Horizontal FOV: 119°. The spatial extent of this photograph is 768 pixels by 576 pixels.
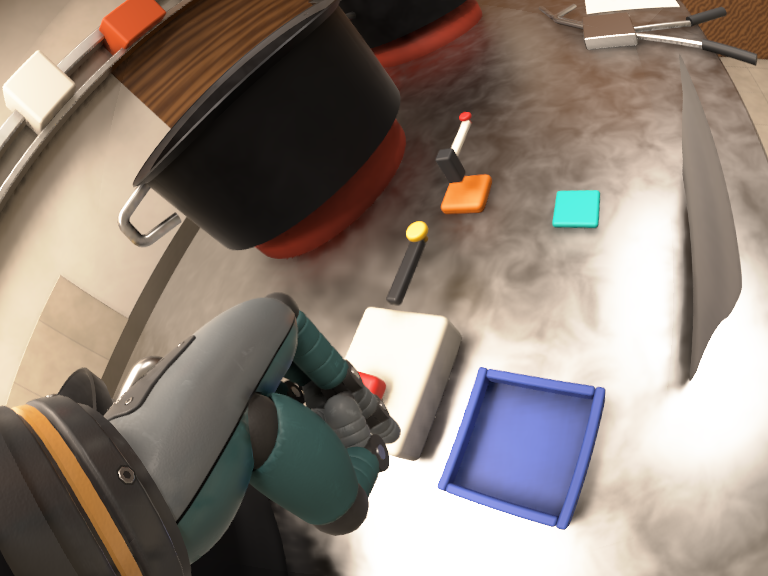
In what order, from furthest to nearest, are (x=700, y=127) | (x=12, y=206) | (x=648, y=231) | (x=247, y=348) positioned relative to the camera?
(x=12, y=206), (x=648, y=231), (x=700, y=127), (x=247, y=348)

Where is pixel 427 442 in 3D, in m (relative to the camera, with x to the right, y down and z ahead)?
(0.048, 0.172, 0.383)

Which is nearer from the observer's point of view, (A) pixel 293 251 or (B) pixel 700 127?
(B) pixel 700 127

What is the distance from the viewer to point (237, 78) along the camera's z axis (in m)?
0.809

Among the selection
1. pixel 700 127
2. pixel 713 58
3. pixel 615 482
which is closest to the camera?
pixel 700 127

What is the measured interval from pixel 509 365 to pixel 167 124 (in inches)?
57.84

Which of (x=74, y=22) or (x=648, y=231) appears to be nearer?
(x=648, y=231)

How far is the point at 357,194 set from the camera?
0.649m

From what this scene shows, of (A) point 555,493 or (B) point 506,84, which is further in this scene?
(B) point 506,84

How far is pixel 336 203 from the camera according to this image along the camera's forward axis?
64.6 cm

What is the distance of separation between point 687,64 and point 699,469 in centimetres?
67.0

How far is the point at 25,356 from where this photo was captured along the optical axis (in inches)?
32.21

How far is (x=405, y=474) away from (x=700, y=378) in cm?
32.7

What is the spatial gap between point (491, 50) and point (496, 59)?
69 millimetres

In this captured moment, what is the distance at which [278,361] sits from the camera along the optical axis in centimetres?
11.0

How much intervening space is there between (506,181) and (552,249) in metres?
0.153

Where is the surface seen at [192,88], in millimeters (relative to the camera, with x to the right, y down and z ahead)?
(-796, -829, 1233)

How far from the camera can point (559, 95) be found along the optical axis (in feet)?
1.834

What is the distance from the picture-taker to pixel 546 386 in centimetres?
30.9

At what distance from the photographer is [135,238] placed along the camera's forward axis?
0.547m

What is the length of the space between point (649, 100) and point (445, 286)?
471 millimetres

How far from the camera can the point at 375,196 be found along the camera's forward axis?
0.672 meters

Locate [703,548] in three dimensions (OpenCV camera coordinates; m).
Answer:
(0.276, 0.225, 0.173)
